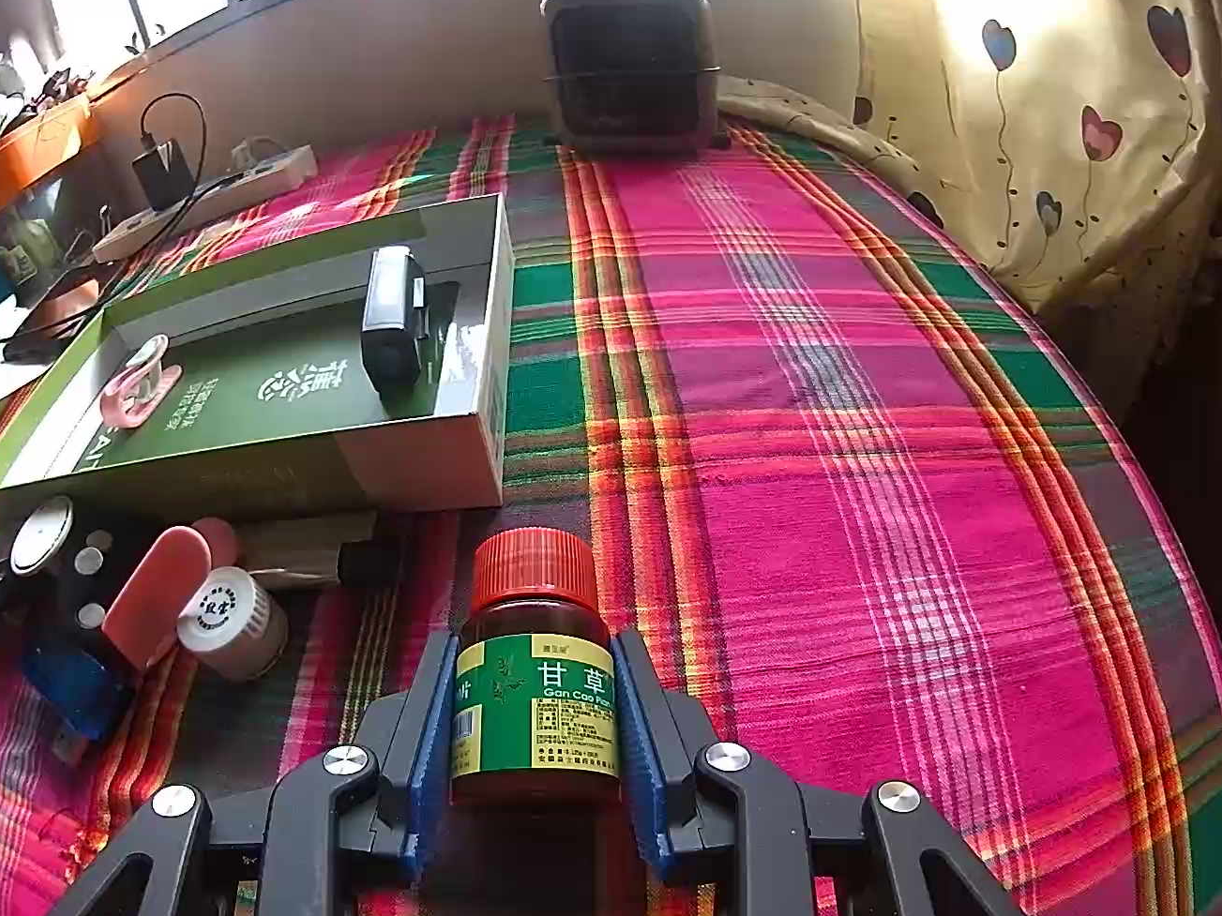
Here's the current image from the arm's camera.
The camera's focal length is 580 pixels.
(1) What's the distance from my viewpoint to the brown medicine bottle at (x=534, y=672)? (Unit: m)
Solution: 0.097 m
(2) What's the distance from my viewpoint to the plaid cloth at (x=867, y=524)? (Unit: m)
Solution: 0.139 m
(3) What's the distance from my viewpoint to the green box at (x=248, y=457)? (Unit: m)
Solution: 0.145 m
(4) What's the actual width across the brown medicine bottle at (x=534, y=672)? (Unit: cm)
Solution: 2.9 cm
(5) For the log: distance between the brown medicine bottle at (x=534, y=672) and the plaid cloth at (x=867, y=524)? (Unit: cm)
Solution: 10.4 cm
